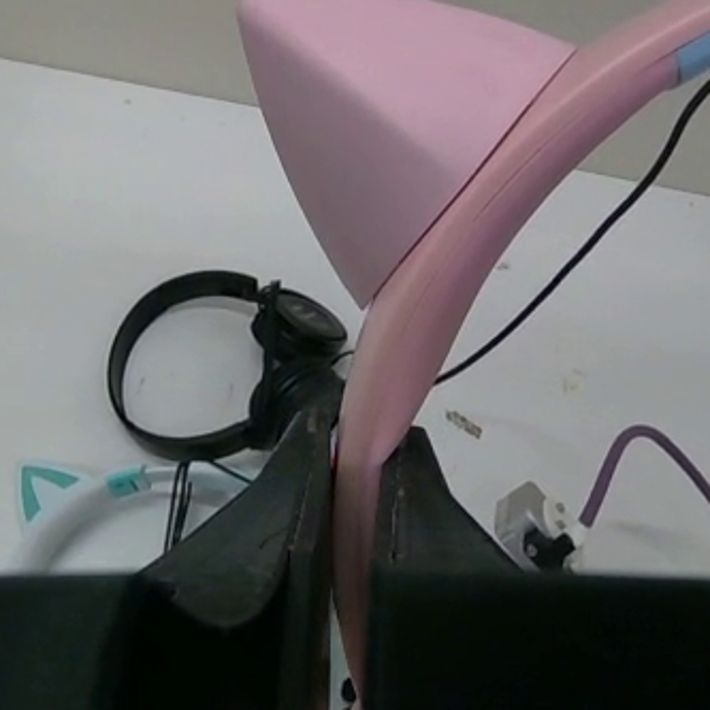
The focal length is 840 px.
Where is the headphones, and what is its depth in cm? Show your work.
Location: (301, 337)
Edge pixels: (107, 365), (333, 365)
Size in the image = 333 − 107 = 226 px
Physical size ≈ 16.1 cm
Depth = focal length × physical size / size in the image = 840 × 16.1 / 226 = 59.8 cm
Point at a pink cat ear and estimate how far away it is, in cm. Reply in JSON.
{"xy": [391, 92], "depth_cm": 11.7}
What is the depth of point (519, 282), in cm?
72.8
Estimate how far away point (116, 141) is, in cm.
73.5
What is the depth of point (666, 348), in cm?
71.4
